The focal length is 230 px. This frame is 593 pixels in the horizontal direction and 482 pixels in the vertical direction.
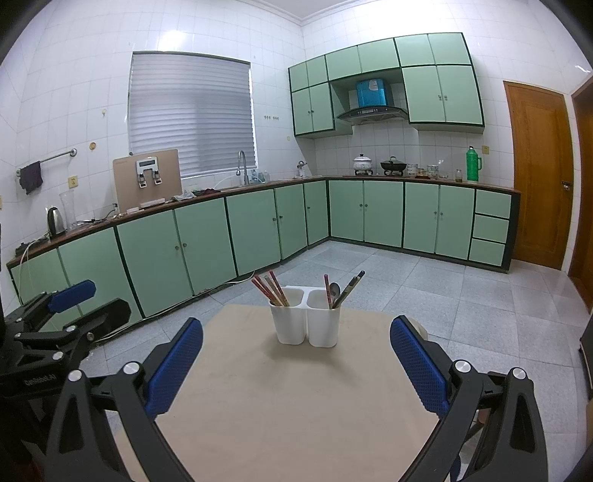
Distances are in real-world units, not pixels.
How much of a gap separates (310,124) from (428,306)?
245.8 centimetres

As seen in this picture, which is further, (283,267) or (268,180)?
(268,180)

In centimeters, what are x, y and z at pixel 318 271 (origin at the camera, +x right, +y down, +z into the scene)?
(19.9, 27.1, 205.4)

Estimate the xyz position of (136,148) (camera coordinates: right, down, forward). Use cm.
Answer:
(-137.8, -81.2, 154.7)

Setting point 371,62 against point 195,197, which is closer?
point 195,197

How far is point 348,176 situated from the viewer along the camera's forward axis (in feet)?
8.319

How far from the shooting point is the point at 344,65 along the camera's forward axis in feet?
6.909

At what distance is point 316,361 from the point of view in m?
0.448

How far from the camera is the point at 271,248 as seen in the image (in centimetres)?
215.5

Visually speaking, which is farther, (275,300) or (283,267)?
(283,267)

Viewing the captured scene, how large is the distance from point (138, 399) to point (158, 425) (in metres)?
0.409

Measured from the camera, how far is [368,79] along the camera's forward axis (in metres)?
2.145

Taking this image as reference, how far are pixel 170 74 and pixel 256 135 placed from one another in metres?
1.250

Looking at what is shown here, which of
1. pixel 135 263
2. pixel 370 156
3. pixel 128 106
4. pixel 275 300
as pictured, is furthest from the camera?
pixel 370 156

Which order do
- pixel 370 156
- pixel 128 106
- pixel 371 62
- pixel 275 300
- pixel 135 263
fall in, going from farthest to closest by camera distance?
pixel 370 156 → pixel 371 62 → pixel 128 106 → pixel 135 263 → pixel 275 300

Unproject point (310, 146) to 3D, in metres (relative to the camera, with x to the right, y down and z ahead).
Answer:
(0.208, -1.376, 3.191)

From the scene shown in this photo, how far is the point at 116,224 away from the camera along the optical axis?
1.141 m

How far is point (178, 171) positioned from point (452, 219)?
7.913 ft

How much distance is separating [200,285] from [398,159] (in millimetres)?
2528

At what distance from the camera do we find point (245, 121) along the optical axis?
234.0 centimetres

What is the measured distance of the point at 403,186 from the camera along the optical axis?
209.1cm

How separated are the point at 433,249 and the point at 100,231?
275.4 centimetres

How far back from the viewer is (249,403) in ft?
1.142
